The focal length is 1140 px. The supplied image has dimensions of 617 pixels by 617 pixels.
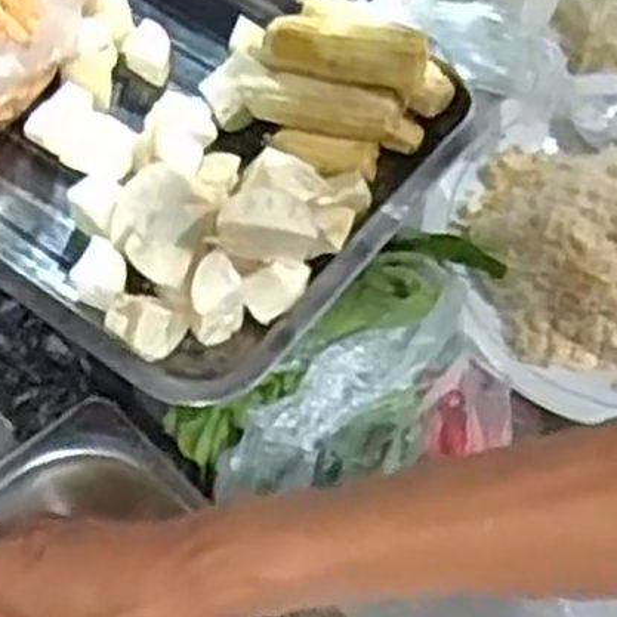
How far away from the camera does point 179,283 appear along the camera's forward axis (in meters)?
0.520

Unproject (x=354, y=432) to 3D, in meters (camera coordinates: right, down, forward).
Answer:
(0.020, 0.056, 0.513)

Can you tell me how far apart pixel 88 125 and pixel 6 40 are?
0.059 meters

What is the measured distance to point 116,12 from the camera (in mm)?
630

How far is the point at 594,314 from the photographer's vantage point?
563 millimetres

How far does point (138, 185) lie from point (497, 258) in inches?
7.27

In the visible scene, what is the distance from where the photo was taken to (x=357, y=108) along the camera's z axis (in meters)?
0.574

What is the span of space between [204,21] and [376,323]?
0.816 ft

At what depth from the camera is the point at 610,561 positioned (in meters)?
0.354

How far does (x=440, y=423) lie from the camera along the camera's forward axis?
21.10 inches

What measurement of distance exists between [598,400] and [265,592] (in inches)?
9.54

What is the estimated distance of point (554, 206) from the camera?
57.6 cm

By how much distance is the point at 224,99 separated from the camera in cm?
60.6

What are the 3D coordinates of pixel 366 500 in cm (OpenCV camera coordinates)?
(1.9, 6.5, 38.5)

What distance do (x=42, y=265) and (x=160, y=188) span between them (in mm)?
76

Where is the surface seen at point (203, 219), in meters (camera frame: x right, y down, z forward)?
(-0.050, -0.042, 0.534)

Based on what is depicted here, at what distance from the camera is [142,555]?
0.400 m
